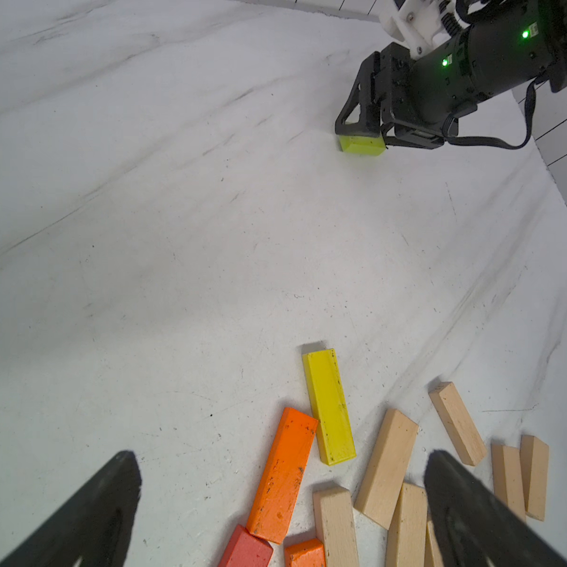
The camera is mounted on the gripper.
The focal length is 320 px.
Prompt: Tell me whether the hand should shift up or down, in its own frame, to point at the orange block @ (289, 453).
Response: down

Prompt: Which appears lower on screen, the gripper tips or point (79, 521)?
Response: point (79, 521)

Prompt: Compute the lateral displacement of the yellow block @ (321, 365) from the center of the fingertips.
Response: 0.042 metres right

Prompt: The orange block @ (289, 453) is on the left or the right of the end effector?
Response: right

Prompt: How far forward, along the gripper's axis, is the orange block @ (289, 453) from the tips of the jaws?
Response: approx. 0.110 metres

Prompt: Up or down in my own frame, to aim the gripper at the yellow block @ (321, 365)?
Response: down

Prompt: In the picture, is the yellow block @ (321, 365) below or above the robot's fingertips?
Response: above

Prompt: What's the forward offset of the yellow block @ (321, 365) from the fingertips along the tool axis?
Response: approx. 0.165 metres

